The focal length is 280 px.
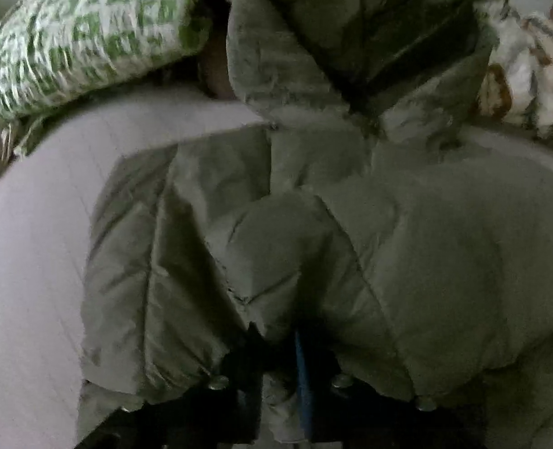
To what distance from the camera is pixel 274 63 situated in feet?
0.770

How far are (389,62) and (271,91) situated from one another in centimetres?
14.3

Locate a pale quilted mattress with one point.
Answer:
(4,308)

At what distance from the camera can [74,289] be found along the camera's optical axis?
185 mm

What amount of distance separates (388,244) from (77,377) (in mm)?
226

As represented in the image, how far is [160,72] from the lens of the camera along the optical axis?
1.240 feet

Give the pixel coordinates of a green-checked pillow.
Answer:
(86, 33)

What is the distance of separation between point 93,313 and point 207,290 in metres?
0.069

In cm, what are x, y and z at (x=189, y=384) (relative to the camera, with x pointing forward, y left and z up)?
(11.0, 4.1, -7.4)

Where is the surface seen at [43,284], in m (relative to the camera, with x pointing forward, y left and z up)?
(0.185, 0.217, -0.048)

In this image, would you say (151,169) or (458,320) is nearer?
(458,320)

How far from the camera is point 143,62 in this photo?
28.3 cm

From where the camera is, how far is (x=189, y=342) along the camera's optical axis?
119mm

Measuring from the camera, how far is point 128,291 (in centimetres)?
13.0

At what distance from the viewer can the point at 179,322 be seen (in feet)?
0.403

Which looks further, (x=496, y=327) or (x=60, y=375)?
(x=60, y=375)

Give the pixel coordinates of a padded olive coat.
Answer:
(433, 236)

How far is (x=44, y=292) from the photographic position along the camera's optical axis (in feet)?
0.593

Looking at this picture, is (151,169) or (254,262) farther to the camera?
(151,169)

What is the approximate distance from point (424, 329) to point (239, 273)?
93 mm
